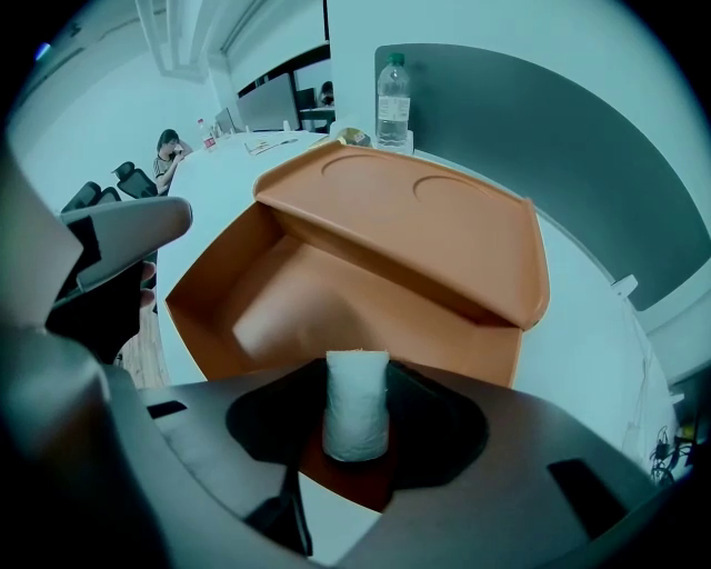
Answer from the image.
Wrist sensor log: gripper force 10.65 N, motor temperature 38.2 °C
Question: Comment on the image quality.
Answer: Brightly lit, with fisheye distortion and dark corners

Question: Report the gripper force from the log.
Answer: The gripper force is 10.65 N.

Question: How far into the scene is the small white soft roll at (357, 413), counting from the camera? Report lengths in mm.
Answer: 85 mm

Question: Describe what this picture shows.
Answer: A fisheye view of a gripper holding a small white object near an open orange-brown box on a white table, with a plastic bottle behind it and a person seated in the background.

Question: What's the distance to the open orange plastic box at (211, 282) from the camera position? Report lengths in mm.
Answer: 144 mm

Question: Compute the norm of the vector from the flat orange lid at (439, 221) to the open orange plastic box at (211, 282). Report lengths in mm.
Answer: 220 mm

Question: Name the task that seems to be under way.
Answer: Putting a white object into a box

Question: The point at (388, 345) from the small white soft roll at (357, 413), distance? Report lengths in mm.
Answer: 61 mm

